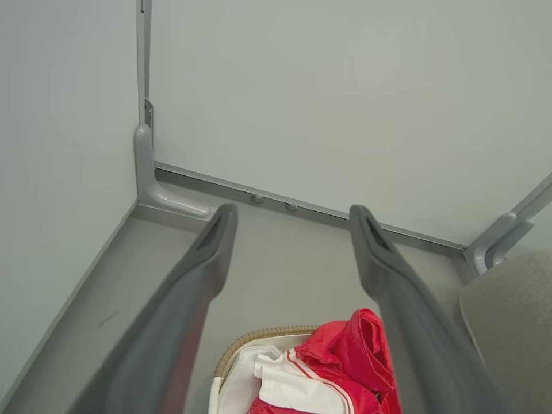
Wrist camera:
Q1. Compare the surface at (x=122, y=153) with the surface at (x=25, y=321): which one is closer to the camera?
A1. surface at (x=25, y=321)

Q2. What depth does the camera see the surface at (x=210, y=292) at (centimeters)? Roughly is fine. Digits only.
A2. 8

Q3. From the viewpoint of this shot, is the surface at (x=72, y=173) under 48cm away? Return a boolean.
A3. True

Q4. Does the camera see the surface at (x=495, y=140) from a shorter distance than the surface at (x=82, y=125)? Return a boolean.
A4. False

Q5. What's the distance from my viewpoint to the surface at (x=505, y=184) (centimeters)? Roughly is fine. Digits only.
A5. 66

